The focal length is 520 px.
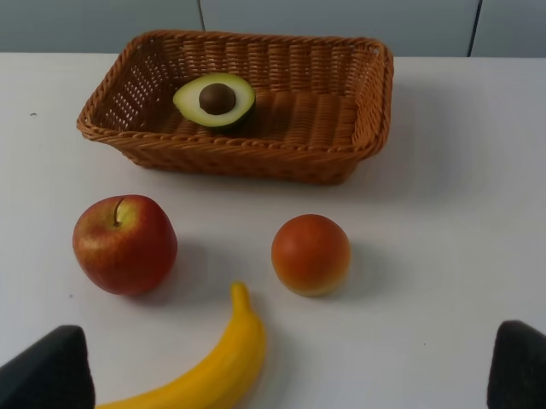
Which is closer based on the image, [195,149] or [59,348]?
[59,348]

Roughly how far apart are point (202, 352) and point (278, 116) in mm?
291

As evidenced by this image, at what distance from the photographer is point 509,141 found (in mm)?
551

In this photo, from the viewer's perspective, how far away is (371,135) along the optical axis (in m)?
0.48

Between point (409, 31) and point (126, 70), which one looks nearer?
point (126, 70)

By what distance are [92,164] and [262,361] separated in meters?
0.30

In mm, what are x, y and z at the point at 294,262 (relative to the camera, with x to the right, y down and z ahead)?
(15, 44, 407)

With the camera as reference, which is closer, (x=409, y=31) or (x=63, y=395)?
(x=63, y=395)

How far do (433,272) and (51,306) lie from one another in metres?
0.32

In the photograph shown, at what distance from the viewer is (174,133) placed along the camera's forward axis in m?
0.58

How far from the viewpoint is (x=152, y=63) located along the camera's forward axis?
0.63 metres

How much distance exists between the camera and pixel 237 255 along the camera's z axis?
0.47 metres

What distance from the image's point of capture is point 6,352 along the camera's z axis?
413 mm

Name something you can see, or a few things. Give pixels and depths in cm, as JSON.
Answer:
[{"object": "avocado", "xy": [215, 100], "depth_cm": 54.9}, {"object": "apple", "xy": [124, 244], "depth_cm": 39.4}, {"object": "round fruit", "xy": [311, 254], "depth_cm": 40.3}, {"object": "banana", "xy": [206, 367], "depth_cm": 35.9}, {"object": "basket", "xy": [367, 112], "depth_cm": 54.6}]

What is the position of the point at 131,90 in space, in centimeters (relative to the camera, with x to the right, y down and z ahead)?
(-16.1, -12.9, 58.6)

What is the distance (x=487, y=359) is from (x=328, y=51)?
36.9 cm

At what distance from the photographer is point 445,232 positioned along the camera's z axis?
1.552 feet

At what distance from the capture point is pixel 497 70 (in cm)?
63.7
